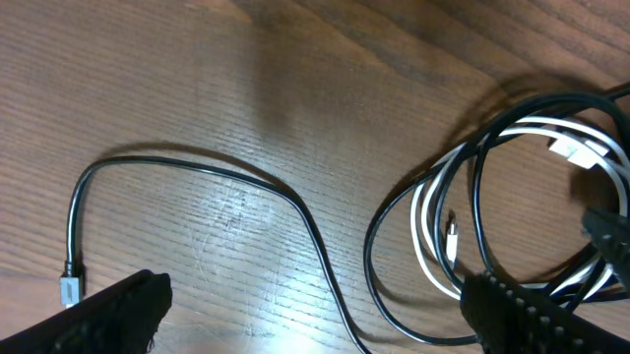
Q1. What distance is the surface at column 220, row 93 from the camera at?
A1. 17.2 cm.

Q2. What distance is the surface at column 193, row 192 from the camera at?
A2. 18.7 cm.

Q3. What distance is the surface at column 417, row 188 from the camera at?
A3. 18.6 cm.

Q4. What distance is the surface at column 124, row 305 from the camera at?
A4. 7.6 cm.

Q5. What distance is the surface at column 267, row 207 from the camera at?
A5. 19.0 cm.

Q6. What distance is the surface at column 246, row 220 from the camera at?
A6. 19.2 cm.

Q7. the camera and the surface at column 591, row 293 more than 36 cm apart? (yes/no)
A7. No.

